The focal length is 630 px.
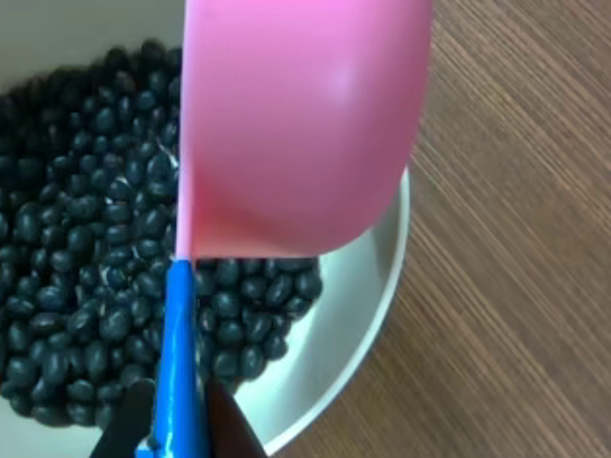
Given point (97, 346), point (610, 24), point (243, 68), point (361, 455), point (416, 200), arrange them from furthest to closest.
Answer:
point (610, 24), point (416, 200), point (361, 455), point (97, 346), point (243, 68)

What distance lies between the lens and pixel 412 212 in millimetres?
276

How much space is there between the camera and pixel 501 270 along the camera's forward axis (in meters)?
0.271

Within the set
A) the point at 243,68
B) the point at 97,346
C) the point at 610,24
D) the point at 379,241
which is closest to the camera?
the point at 243,68

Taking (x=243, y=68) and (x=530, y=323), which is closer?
(x=243, y=68)

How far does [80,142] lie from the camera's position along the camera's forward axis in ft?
0.721

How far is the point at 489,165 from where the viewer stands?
0.281 meters

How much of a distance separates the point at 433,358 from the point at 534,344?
0.125 feet

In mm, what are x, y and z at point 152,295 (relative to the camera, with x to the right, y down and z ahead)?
(-52, 23, 209)

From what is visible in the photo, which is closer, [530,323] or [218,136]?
[218,136]

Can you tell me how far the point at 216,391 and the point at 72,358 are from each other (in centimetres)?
12.7

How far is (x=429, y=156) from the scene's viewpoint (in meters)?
0.282

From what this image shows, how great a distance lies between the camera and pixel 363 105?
0.093 meters

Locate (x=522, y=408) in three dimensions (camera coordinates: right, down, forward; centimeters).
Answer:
(7.9, 6.6, 26.0)

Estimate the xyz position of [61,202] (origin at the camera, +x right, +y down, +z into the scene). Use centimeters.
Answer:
(-8.8, -0.9, 21.6)

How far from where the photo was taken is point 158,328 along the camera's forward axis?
203 mm

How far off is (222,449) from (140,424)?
0.037ft

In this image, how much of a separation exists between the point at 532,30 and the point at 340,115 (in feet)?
0.778

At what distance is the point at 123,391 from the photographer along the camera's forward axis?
0.197 metres

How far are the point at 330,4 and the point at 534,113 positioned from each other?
22.0 cm

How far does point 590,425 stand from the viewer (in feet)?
0.851

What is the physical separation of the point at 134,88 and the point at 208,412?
0.554ft
